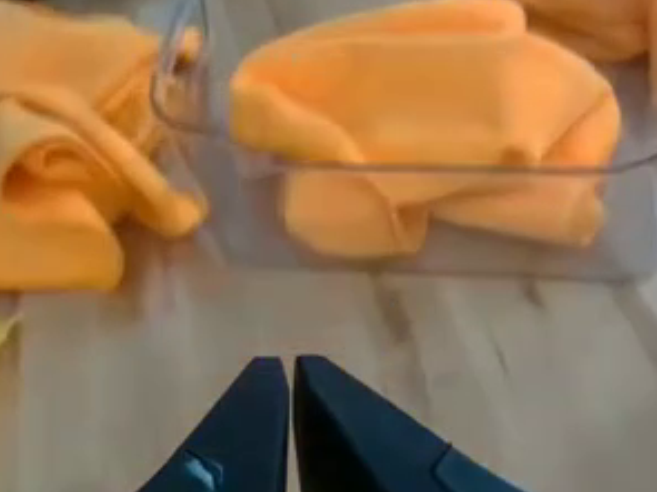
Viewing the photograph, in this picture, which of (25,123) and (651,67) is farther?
(651,67)

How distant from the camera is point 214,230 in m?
0.40

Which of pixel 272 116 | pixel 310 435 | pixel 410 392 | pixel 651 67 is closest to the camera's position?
pixel 310 435

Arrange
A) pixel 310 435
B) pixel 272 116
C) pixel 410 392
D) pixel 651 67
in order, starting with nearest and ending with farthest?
pixel 310 435 < pixel 410 392 < pixel 272 116 < pixel 651 67

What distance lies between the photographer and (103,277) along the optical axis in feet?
1.23

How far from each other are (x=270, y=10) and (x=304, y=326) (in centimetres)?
27.7

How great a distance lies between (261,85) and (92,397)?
0.19 meters

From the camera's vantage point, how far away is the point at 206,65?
0.49 metres

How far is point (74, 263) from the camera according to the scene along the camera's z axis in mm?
372

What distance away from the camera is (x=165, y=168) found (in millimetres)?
437

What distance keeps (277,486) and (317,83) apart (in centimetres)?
34.2

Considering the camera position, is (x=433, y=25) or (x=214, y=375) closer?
(x=214, y=375)

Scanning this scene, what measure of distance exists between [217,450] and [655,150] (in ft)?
1.34

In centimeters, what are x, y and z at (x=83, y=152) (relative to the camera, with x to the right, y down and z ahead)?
(-12.9, -4.9, 37.0)

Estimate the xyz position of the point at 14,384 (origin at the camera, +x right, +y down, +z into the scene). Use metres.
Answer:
(-0.158, 0.069, 0.347)

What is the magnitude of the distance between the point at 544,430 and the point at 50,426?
226mm

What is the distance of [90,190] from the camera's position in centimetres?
37.6

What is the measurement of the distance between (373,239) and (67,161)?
0.16m

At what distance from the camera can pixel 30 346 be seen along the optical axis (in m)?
0.36

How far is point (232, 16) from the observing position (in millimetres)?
535

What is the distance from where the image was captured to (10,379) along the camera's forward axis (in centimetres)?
34.9

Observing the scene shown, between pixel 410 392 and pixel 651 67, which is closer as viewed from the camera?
pixel 410 392

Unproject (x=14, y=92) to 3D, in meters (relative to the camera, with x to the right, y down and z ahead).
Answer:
(-0.179, -0.088, 0.399)
